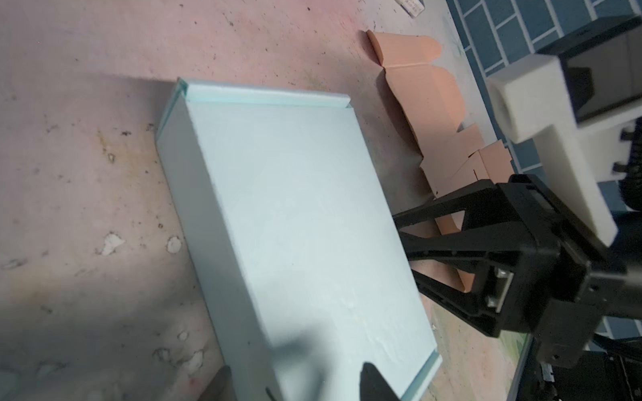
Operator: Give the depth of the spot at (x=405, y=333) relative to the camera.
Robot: 14.1 cm, roughly.
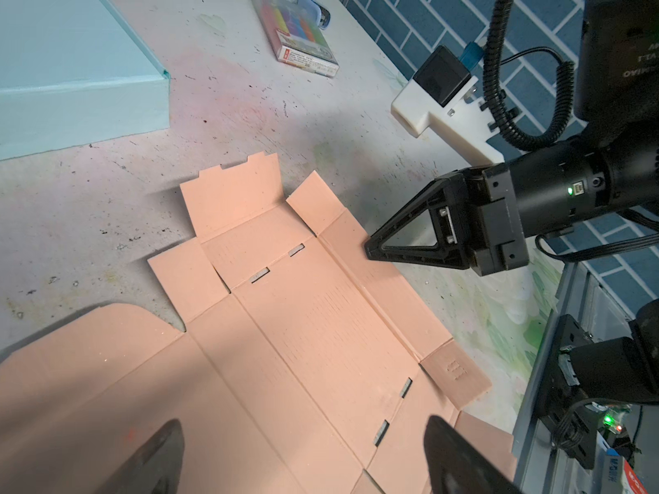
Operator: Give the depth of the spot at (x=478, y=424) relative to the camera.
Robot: 24.6 cm, roughly.
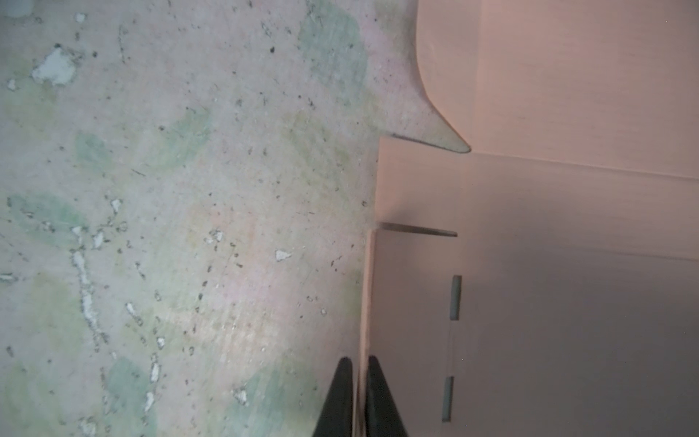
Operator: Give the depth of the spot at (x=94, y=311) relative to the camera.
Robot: 11.0 cm, roughly.
